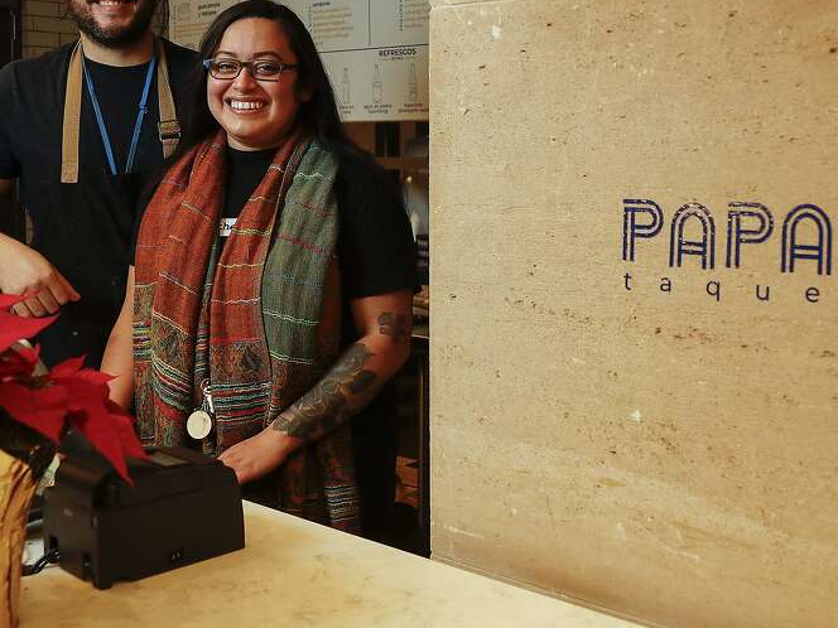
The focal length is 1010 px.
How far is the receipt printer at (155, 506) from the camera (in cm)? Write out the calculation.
Edge pixels: (42, 514), (244, 514)
Actual size ≈ 22.0 cm
Size in the image = 244 - 42 = 202 px
Distance = focal length × actual size / size in the image = 1010 × 22.0 / 202 = 110.0 cm
